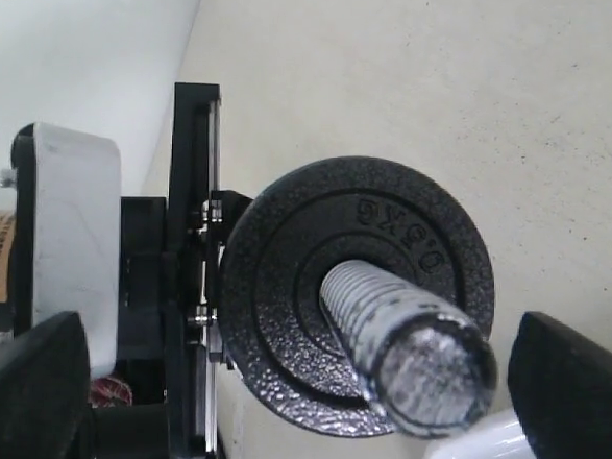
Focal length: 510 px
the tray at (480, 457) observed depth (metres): 0.281
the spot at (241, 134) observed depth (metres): 0.582
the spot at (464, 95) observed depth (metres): 0.317
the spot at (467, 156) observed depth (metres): 0.309
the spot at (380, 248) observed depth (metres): 0.142
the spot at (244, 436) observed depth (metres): 0.497
